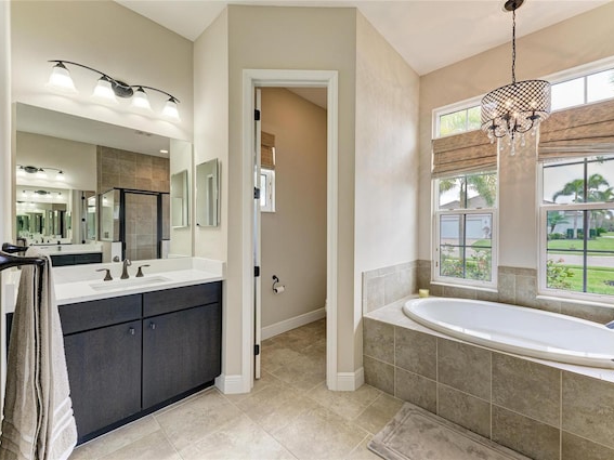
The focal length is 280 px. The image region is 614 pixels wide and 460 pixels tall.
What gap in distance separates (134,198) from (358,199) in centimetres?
177

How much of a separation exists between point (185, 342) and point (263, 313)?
1179 mm

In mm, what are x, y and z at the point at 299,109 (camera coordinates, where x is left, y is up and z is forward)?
(88, 1473, 3385)

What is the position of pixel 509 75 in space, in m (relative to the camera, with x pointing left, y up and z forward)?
(-1.88, 1.44, 2.50)

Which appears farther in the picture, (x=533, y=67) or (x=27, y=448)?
(x=533, y=67)

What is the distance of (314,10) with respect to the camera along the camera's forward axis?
206 cm

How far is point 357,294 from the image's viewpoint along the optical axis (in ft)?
7.15

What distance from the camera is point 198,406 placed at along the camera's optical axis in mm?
1929

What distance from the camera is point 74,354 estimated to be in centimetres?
151

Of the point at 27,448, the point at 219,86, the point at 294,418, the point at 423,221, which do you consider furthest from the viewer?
the point at 423,221

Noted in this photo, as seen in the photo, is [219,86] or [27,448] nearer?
[27,448]

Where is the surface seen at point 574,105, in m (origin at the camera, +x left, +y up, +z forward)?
(-2.20, 1.02, 2.20)

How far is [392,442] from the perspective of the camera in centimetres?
158

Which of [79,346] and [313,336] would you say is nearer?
[79,346]

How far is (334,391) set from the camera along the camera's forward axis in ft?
6.88

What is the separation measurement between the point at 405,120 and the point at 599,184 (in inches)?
65.4

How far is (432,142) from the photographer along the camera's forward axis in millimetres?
2992

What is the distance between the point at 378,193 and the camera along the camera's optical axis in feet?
7.86

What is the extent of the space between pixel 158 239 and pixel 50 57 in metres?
1.36

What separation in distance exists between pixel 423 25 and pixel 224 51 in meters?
1.65

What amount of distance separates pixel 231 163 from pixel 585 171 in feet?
9.31

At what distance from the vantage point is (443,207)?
298cm

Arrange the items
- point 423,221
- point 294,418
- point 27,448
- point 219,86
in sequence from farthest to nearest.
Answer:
1. point 423,221
2. point 219,86
3. point 294,418
4. point 27,448
